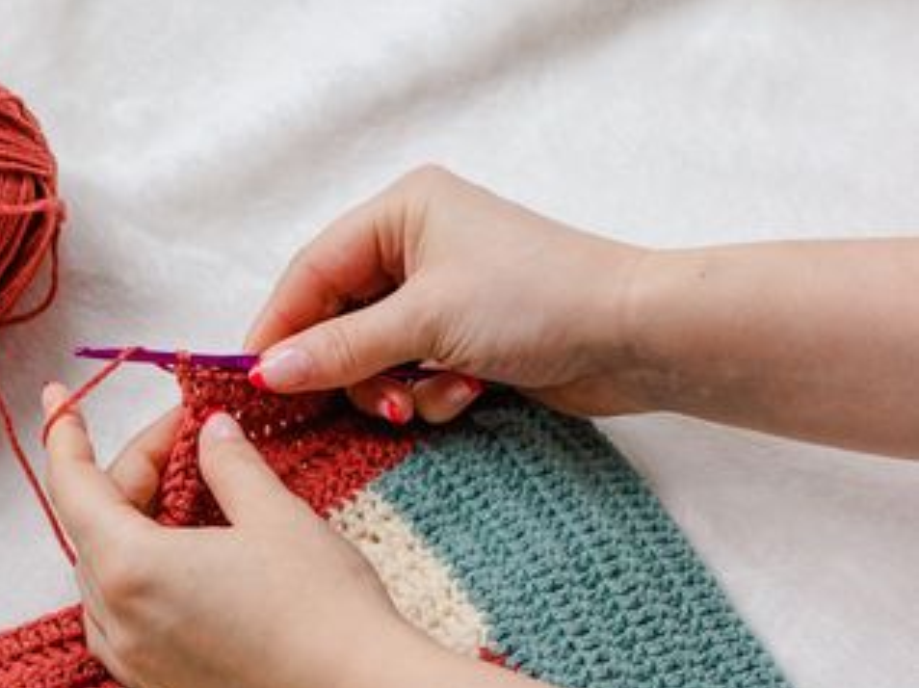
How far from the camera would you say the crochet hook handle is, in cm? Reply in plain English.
82.7 cm, roughly.

